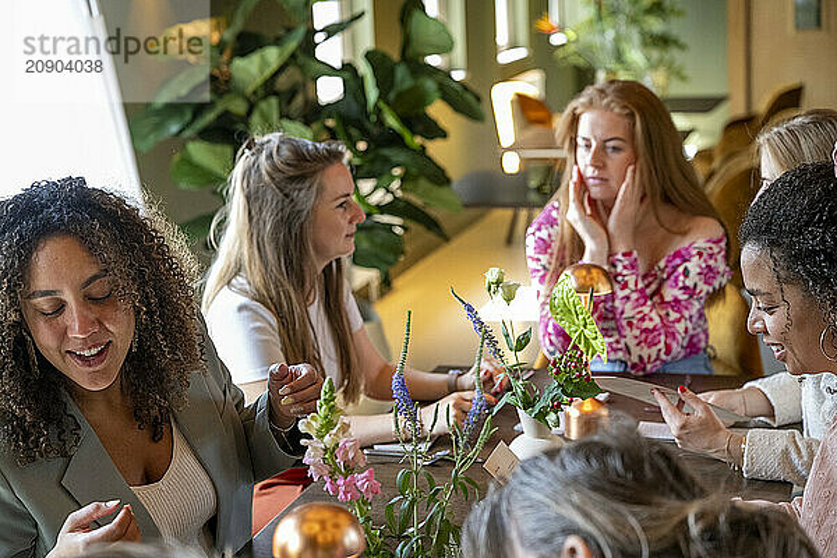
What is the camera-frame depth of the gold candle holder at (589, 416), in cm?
174.8
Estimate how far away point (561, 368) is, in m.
1.639
